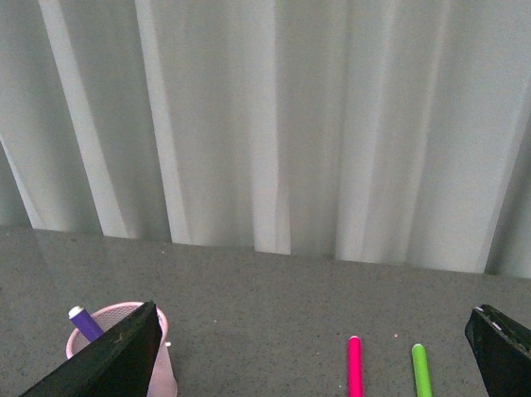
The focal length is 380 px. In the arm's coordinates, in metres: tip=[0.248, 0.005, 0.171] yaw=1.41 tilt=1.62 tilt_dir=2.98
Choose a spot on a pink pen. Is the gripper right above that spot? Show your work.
Pink pen: pixel (354, 387)
Where the gripper would land: below the image
Error right in the image ≈ 0.067 m
Error up in the image ≈ 0.203 m
Image right, in the arm's axes = (cos(yaw), sin(yaw)) = (cos(1.41), sin(1.41)) = (0.160, 0.987)
Image up, in the arm's axes = (-sin(yaw), cos(yaw)) = (-0.987, 0.160)
Move = error right × image right + error up × image up = 0.067 × (0.160, 0.987) + 0.203 × (-0.987, 0.160) = (-0.190, 0.099) m
Target = tip + move = (0.248, 0.005) + (-0.190, 0.099) = (0.058, 0.104) m
Length of the move = √((-0.190)² + 0.099²) = 0.214 m
Lined up (within 0.02 m)? 0.214 ≥ 0.02, so no
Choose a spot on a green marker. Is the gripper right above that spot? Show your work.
Green marker: pixel (425, 394)
Where the gripper would land: below the image
Error right in the image ≈ 0.139 m
Error up in the image ≈ 0.192 m
Image right, in the arm's axes = (cos(yaw), sin(yaw)) = (cos(1.41), sin(1.41)) = (0.160, 0.987)
Image up, in the arm's axes = (-sin(yaw), cos(yaw)) = (-0.987, 0.160)
Move = error right × image right + error up × image up = 0.139 × (0.160, 0.987) + 0.192 × (-0.987, 0.160) = (-0.167, 0.168) m
Target = tip + move = (0.248, 0.005) + (-0.167, 0.168) = (0.081, 0.173) m
Length of the move = √((-0.167)² + 0.168²) = 0.237 m
Lined up (within 0.02 m)? 0.237 ≥ 0.02, so no
